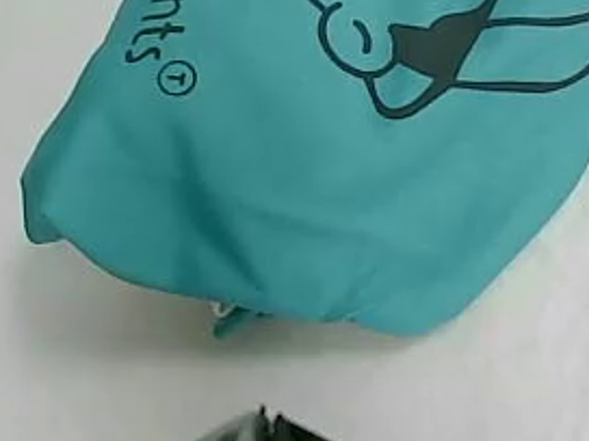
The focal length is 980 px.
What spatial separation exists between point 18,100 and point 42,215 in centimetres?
14.6

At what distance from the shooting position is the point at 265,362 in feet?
1.080

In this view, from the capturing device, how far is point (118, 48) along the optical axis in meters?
0.313

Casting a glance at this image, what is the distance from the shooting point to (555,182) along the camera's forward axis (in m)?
0.295

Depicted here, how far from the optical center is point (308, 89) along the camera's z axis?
0.299 metres

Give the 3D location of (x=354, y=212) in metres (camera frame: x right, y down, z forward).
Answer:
(0.018, -0.002, 0.295)

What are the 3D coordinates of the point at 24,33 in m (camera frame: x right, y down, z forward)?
(-0.120, -0.084, 0.447)

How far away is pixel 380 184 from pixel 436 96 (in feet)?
0.105

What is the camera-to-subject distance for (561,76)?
0.961 ft

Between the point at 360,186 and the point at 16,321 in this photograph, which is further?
the point at 16,321

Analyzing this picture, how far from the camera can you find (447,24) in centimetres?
30.2

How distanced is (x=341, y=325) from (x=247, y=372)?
37 millimetres

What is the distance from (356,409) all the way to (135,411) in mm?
85

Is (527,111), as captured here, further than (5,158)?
No

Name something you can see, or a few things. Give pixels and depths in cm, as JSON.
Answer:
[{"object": "teal shirt", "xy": [325, 154], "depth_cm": 29.6}]

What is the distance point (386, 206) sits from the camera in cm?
29.5

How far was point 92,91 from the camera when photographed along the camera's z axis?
0.308 metres

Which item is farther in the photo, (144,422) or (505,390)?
(144,422)
